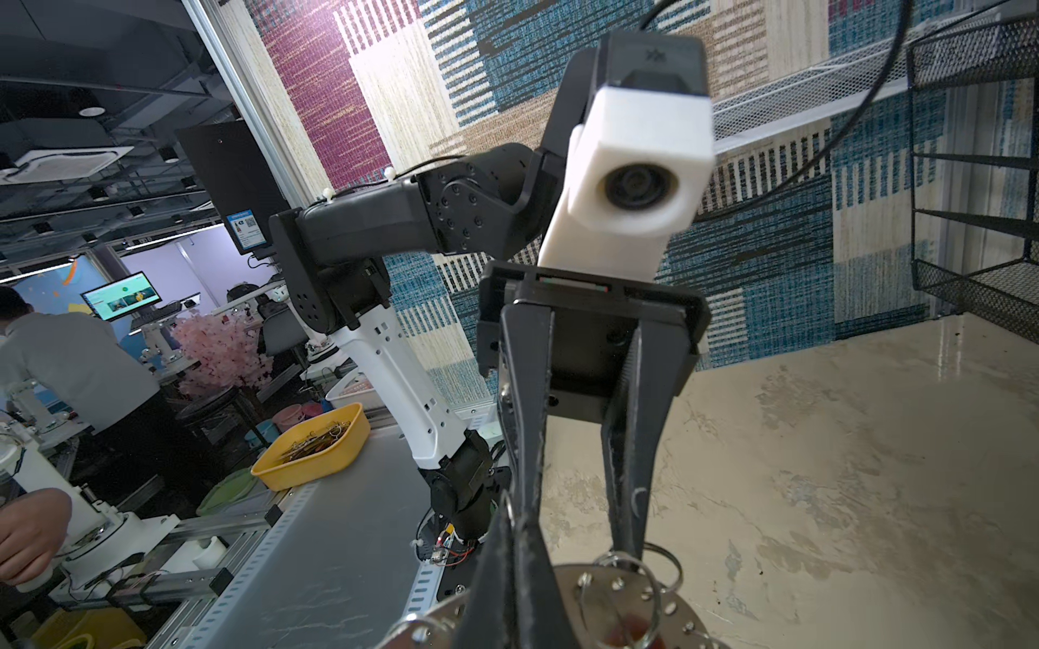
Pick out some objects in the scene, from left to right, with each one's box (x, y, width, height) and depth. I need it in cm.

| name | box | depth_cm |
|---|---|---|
| black panel | [176, 121, 114, 136] | 72.8 |
| yellow plastic basket | [251, 403, 119, 88] | 78.4 |

